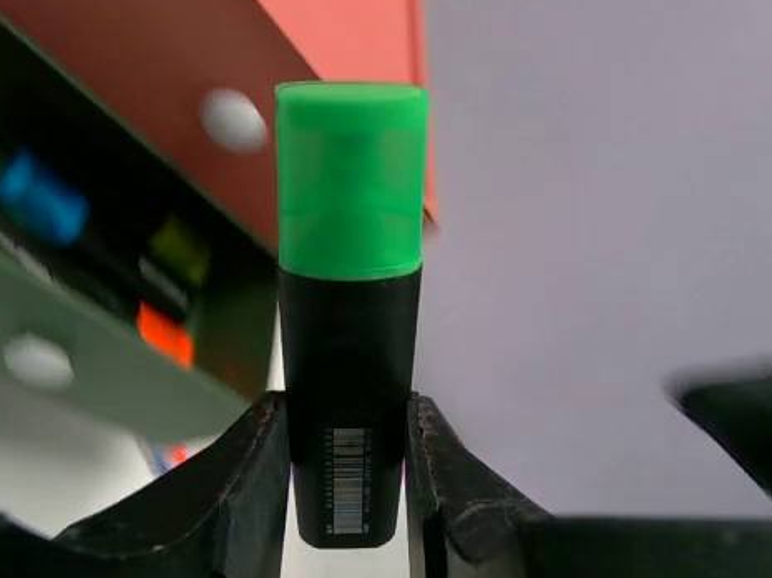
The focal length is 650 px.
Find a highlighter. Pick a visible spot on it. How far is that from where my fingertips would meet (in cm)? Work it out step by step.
Where the fingertips would meet: pixel (349, 408), depth ≈ 14.9 cm
Highlighter: pixel (349, 138), depth ≈ 10.7 cm
Forward = object depth - fingertip depth = 10.7 - 14.9 = -4.2 cm
Right of the fingertips ≈ 0.2 cm
Down from the fingertips ≈ -4.9 cm
Straight-line distance = sqrt(forward^2 + right^2 + down^2) = sqrt((-4.2)^2 + 0.2^2 + (-4.9)^2) = 6.5 cm
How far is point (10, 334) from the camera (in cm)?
22.5
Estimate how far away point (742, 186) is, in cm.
55.4
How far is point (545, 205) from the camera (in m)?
0.609
